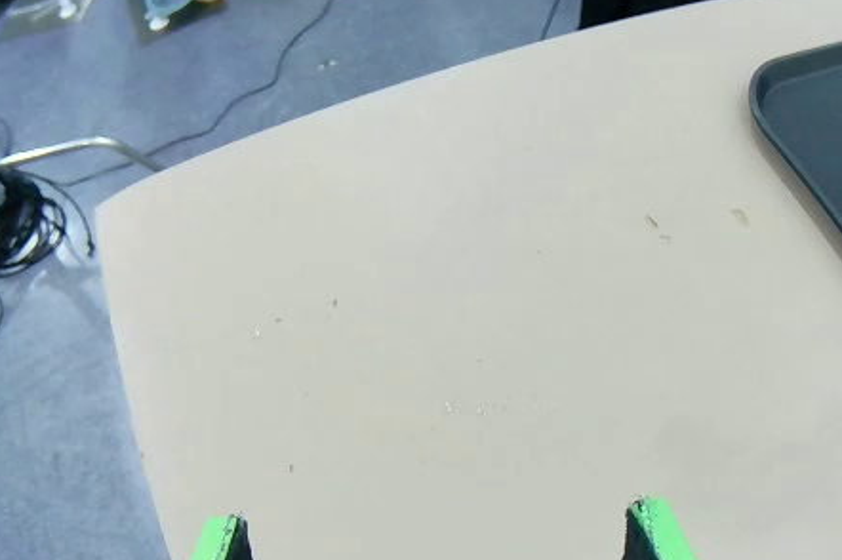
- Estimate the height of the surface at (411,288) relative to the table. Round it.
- 0 cm.
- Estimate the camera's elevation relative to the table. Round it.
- 33 cm.
